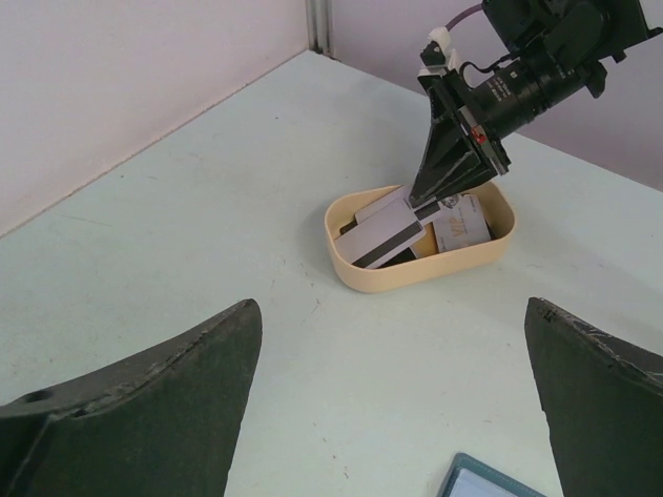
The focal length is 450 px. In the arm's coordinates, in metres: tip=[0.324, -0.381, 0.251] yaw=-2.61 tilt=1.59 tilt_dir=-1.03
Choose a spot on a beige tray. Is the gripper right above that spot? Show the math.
Beige tray: pixel (368, 281)
Where the gripper would land: (375, 489)
Gap right in the picture ≈ -0.012 m
Gap up in the picture ≈ 0.168 m
Picture right, in the arm's axes = (cos(yaw), sin(yaw)) = (cos(-2.61), sin(-2.61)) = (-0.862, -0.507)
Picture up, in the arm's axes = (-sin(yaw), cos(yaw)) = (0.507, -0.862)
Move = gap right · picture right + gap up · picture up = -0.012 · (-0.862, -0.507) + 0.168 · (0.507, -0.862) = (0.096, -0.139) m
Target = tip + move = (0.324, -0.381) + (0.096, -0.139) = (0.420, -0.520) m
Distance to move = √(0.096² + (-0.139)²) = 0.169 m
Lined up (within 0.02 m)? 0.169 ≥ 0.02, so no
